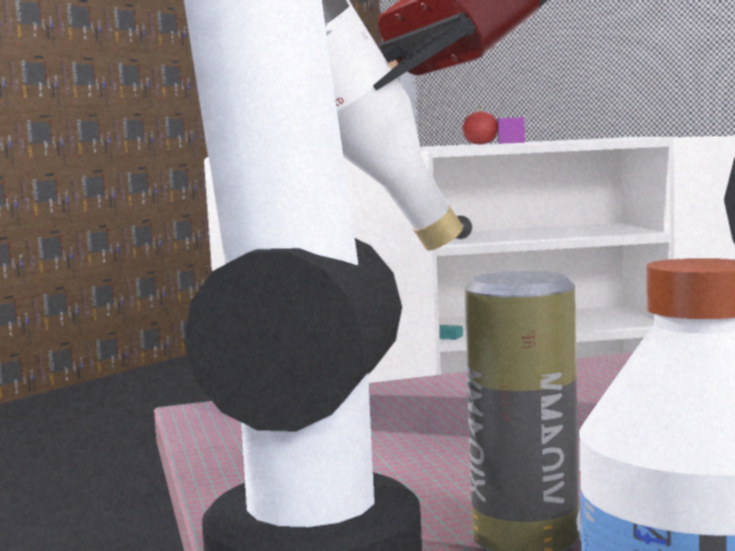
Depth of the bottle located at (x=702, y=431) from the viewer? Round it. -> Approx. 10 inches
What is the depth value of the can located at (x=523, y=410)? Round it. -> Approx. 18 inches
what is distance between the can located at (x=523, y=410) and the spot at pixel (x=310, y=419)
Round it. -> Approx. 4 inches
depth from camera for the spot at pixel (x=336, y=128)
Round it. -> Approx. 17 inches
Can you tell if the spot at pixel (x=198, y=55) is more than 10 inches away from the camera? -> Yes
